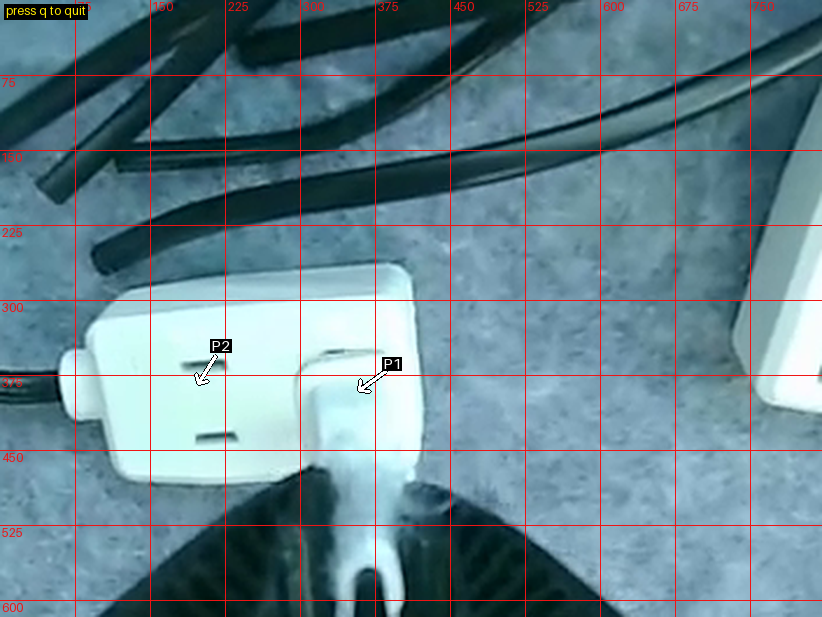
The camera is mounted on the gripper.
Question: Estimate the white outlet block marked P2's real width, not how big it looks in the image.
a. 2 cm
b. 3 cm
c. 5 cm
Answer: b.

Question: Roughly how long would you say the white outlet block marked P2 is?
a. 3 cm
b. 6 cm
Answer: b.

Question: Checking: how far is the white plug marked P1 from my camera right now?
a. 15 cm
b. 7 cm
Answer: a.

